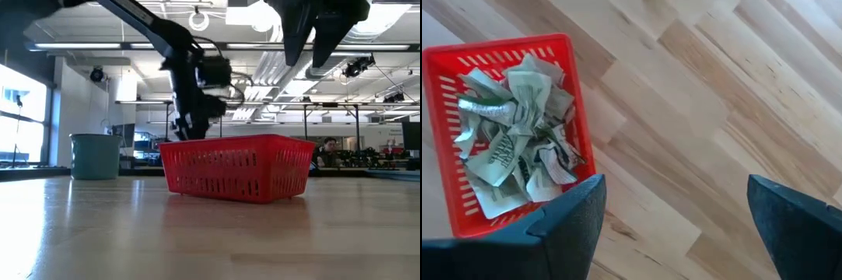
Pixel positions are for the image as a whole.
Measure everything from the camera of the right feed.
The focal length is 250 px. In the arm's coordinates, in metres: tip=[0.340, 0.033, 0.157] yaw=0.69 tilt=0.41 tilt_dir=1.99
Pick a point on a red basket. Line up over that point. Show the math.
Red basket: at (442, 140)
Spot straight below the gripper: (647, 164)
Gap right in the image ≈ -0.164 m
Gap up in the image ≈ 0.021 m
Image right, in the arm's axes = (cos(yaw), sin(yaw)) = (cos(0.69), sin(0.69)) = (0.771, 0.637)
Image up, in the arm's axes = (-sin(yaw), cos(yaw)) = (-0.637, 0.771)
Move = gap right × image right + gap up × image up = -0.164 × (0.771, 0.637) + 0.021 × (-0.637, 0.771) = (-0.140, -0.088) m
Goal = tip + move = (0.340, 0.033) + (-0.140, -0.088) = (0.200, -0.055) m
Length of the move = √((-0.140)² + (-0.088)²) = 0.165 m
Already lined up (within 0.02 m)? 0.165 ≥ 0.02, so no
